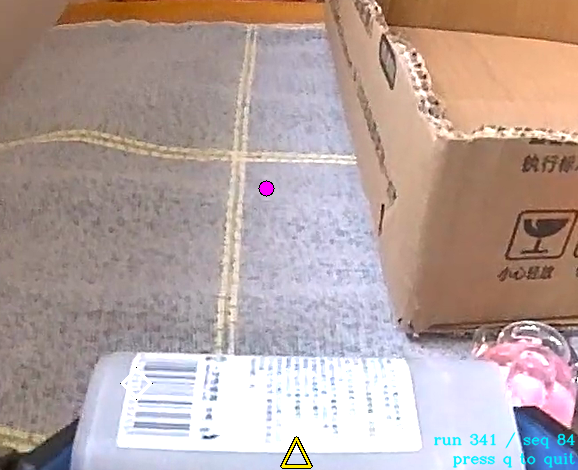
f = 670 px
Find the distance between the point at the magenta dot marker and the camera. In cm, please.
27.4 centimeters.
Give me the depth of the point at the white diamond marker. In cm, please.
11.3 centimeters.
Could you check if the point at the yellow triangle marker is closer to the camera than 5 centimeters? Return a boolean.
False
